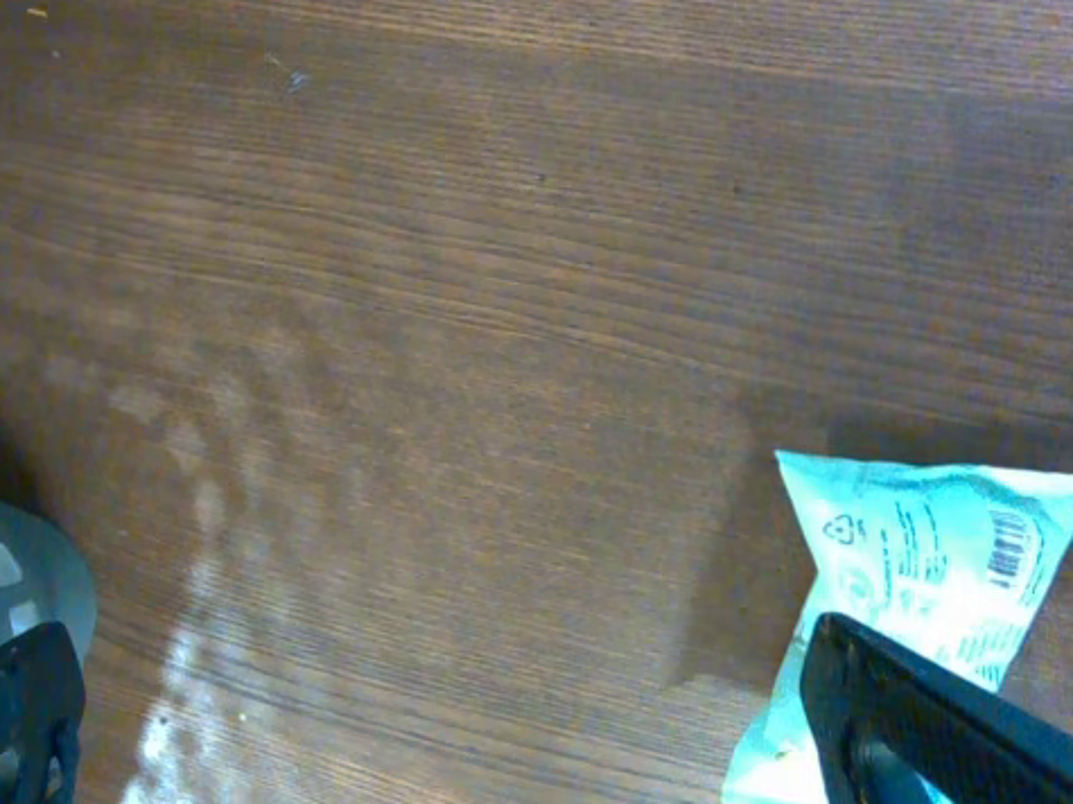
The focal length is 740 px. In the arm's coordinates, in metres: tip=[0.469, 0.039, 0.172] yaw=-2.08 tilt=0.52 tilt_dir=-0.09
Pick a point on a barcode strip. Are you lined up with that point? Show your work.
Barcode strip: at (1010, 527)
Going straight down, the gripper lands at: (552, 500)
Error right in the picture ≈ 0.133 m
Error up in the picture ≈ 0.001 m
Picture right, in the arm's axes = (cos(yaw), sin(yaw)) = (cos(-2.08), sin(-2.08)) = (-0.487, -0.873)
Picture up, in the arm's axes = (-sin(yaw), cos(yaw)) = (0.873, -0.487)
Move = error right × picture right + error up × picture up = 0.133 × (-0.487, -0.873) + 0.001 × (0.873, -0.487) = (-0.064, -0.117) m
Goal = tip + move = (0.469, 0.039) + (-0.064, -0.117) = (0.405, -0.078) m
Distance to move = √((-0.064)² + (-0.117)²) = 0.133 m
Lined up (within 0.02 m)? 0.133 ≥ 0.02, so no
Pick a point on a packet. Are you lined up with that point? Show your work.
Packet: at (938, 538)
Going straight down, the gripper lands at: (552, 500)
Error right in the picture ≈ 0.112 m
Error up in the picture ≈ -0.002 m
Picture right, in the arm's axes = (cos(yaw), sin(yaw)) = (cos(-2.08), sin(-2.08)) = (-0.487, -0.873)
Picture up, in the arm's axes = (-sin(yaw), cos(yaw)) = (0.873, -0.487)
Move = error right × picture right + error up × picture up = 0.112 × (-0.487, -0.873) + (-0.002) × (0.873, -0.487) = (-0.056, -0.097) m
Goal = tip + move = (0.469, 0.039) + (-0.056, -0.097) = (0.413, -0.058) m
Distance to move = √((-0.056)² + (-0.097)²) = 0.112 m
Lined up (within 0.02 m)? 0.112 ≥ 0.02, so no
